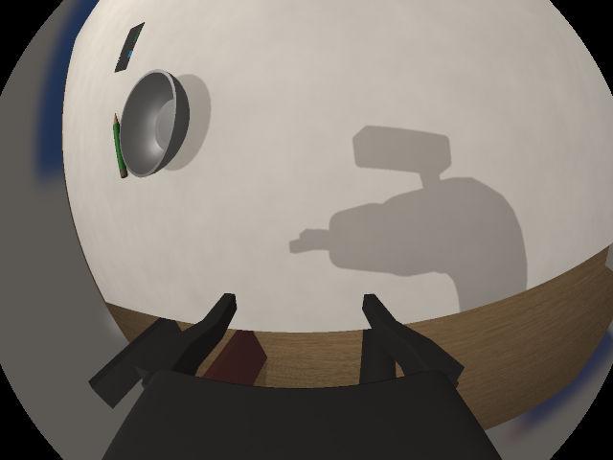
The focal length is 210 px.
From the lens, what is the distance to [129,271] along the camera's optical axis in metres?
0.281

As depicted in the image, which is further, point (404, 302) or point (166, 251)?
point (166, 251)

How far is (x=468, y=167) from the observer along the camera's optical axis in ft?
0.394

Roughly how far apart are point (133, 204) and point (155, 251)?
0.076m

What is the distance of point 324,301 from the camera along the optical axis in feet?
0.613

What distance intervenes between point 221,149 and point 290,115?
69mm

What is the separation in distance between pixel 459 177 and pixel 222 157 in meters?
0.196

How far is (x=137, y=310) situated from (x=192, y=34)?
0.499m

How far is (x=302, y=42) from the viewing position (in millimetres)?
119

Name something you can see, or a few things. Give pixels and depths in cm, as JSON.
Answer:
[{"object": "marker", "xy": [121, 163], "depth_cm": 19.5}, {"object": "bowl", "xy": [153, 123], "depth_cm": 16.8}]

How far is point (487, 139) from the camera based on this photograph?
108mm

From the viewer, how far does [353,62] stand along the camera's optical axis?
118 mm

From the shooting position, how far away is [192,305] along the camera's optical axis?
0.245m

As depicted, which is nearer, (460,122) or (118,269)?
(460,122)

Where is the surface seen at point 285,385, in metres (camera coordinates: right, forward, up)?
(-0.189, 1.533, -1.428)

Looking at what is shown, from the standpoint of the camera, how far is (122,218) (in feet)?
0.789

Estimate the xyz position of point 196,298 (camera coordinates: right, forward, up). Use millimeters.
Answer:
(-144, 237, -90)

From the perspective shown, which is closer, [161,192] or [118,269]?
[161,192]
